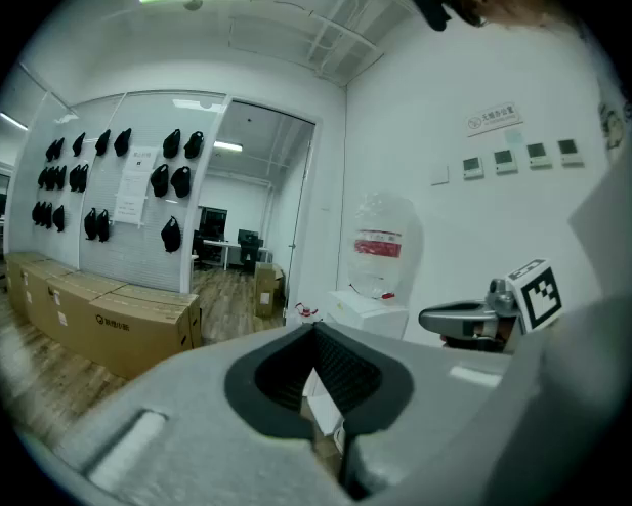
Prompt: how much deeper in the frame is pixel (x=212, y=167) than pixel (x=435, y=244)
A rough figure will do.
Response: 3.1 meters

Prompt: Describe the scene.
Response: A fisheye view looks over a pale gripper with dark jaws into a white-walled room with a wood-look floor. Black items hang in groups on a panel at left above large cardboard boxes, and an open doorway leads to another room with desks and chairs. On the right are wall-mounted control panels, a plastic-wrapped bundle and a device bearing a black-and-white marker.

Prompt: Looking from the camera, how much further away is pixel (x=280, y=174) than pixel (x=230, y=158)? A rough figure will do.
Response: 0.8 meters

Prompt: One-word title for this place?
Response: Office

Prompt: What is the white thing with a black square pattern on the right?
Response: A fiducial marker block

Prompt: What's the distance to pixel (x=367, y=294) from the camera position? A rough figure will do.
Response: 0.7 meters

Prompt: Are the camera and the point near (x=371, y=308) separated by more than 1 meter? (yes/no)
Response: No

